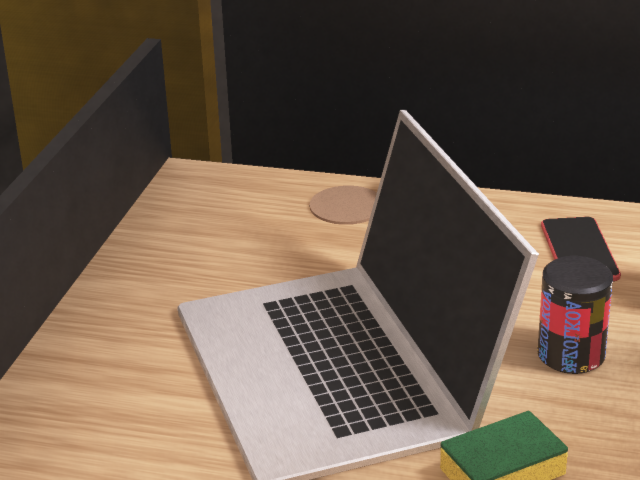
the coaster at (343,204) distance to camera ... 1.8 m
the can at (574,314) depth estimate ... 1.4 m
Euclidean distance the coaster at (343,204) to the can at (574,314) ... 0.5 m
the phone at (579,240) camera depth ... 1.7 m
nearer of the spot at pixel (341,447) and the spot at pixel (157,140) ... the spot at pixel (341,447)
distance the sponge at (505,452) to the phone at (579,240) ... 0.5 m
